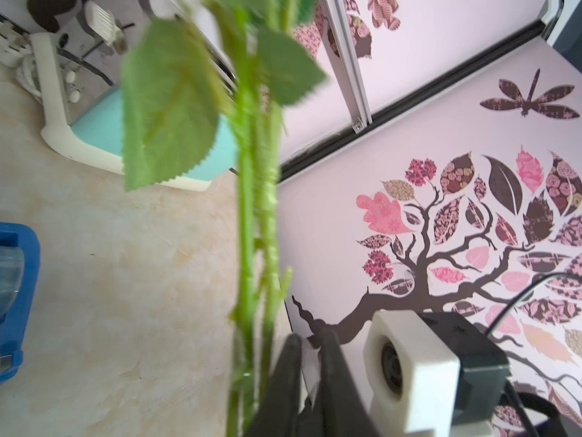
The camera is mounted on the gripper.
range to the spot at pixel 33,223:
11.1 in
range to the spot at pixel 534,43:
24.9 in
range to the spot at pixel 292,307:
30.7 in
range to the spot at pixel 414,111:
29.1 in
